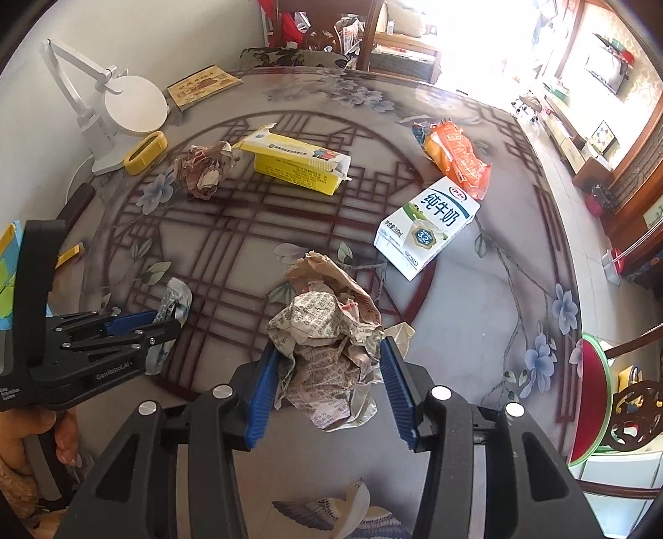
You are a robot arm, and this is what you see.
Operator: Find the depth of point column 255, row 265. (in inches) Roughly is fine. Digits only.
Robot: 10
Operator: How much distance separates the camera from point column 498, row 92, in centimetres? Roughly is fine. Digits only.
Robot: 217
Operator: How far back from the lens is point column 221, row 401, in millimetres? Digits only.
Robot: 69
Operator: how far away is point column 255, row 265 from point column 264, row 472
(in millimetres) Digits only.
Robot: 195
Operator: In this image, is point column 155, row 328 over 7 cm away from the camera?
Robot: yes
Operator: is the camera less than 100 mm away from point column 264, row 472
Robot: no
